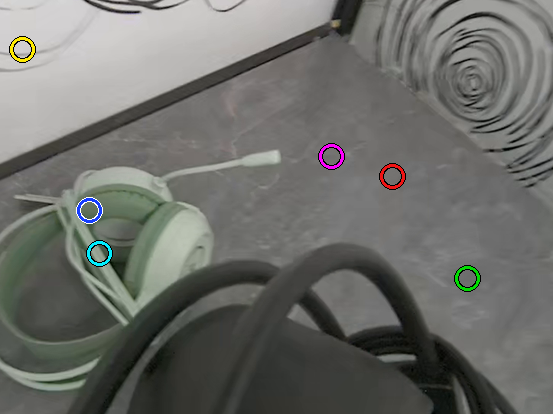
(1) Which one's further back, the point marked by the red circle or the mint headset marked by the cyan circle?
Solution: point marked by the red circle
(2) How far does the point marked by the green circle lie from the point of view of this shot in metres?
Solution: 0.602
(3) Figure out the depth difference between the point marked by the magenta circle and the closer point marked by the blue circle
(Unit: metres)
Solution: 0.233
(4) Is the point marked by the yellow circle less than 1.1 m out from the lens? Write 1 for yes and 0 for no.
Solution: 1
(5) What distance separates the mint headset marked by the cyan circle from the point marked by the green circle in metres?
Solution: 0.392
